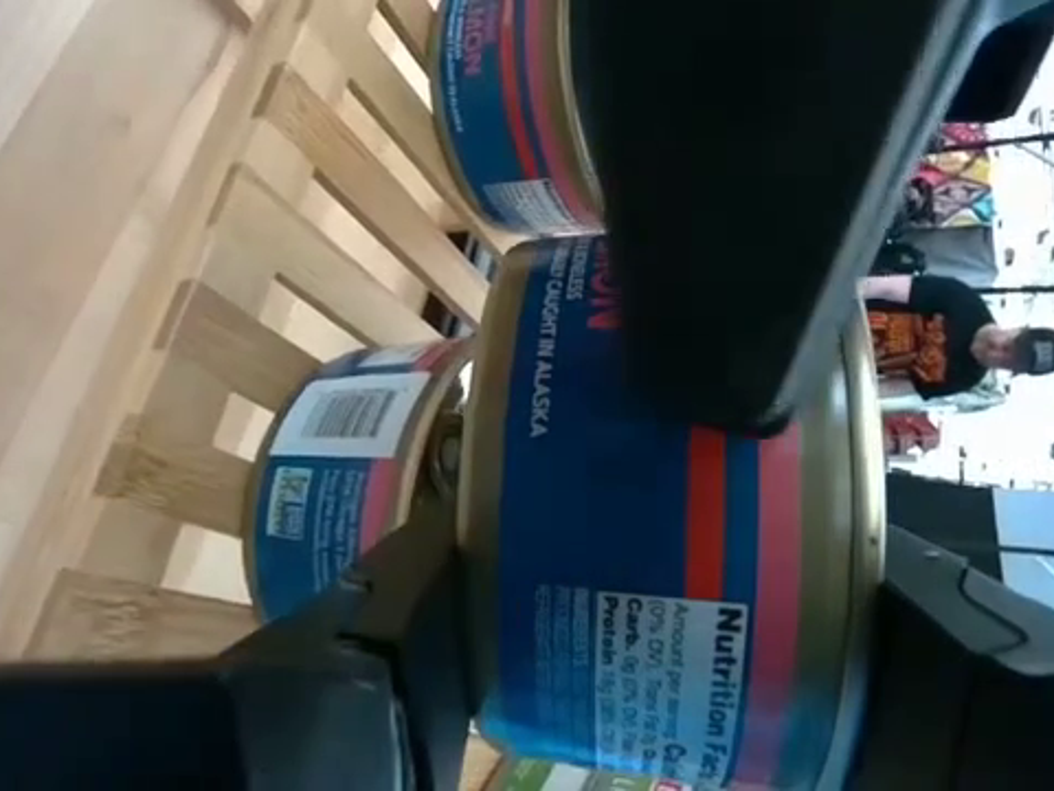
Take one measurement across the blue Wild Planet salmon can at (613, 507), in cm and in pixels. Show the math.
Physical size ≈ 4.5 cm
Edges: (461, 486), (880, 546)
Apparent size = √((880 − 461)² + (546 − 486)²) = 423 px
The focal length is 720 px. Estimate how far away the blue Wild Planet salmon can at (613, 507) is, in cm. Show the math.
Distance from the camera = focal length × physical size / apparent size = 720 × 4.5 / 423 = 7.7 cm
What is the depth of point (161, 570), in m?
0.13
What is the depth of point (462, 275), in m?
0.22
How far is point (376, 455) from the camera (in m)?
0.13
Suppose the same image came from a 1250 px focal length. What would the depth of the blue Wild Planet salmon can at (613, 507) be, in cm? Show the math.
Distance from the camera = focal length × physical size / apparent size = 1250 × 4.5 / 423 = 13.3 cm
